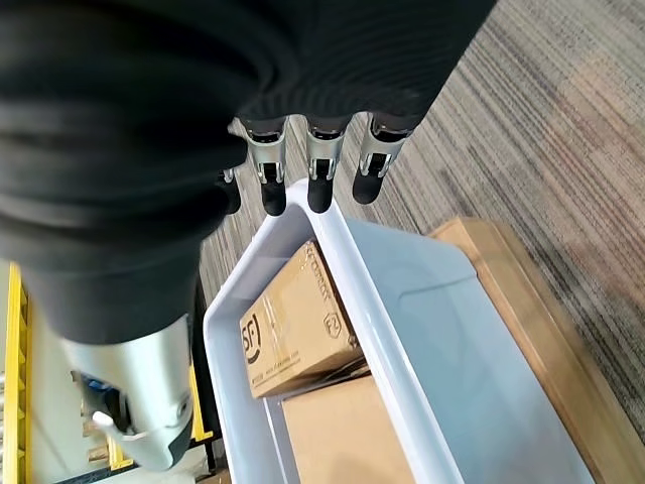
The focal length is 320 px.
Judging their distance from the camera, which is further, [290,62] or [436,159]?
[436,159]

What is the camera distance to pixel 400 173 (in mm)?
611

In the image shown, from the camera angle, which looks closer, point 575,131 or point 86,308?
point 86,308

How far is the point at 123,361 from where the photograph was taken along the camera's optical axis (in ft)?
0.244

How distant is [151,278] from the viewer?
64mm

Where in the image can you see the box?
(403, 333)

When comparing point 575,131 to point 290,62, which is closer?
point 290,62

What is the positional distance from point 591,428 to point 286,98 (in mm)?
482

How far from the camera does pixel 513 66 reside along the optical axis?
1.562 ft

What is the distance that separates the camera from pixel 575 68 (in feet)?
1.387

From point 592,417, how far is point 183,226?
1.620 feet

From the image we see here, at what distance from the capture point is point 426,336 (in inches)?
9.99

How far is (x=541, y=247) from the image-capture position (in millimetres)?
446

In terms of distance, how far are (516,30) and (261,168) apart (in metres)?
0.552

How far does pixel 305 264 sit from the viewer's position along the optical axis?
0.301m

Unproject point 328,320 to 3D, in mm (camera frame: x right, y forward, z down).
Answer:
(18, 276, 55)

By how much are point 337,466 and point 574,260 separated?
395 mm

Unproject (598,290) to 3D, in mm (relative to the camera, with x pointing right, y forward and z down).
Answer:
(369, 402, 42)
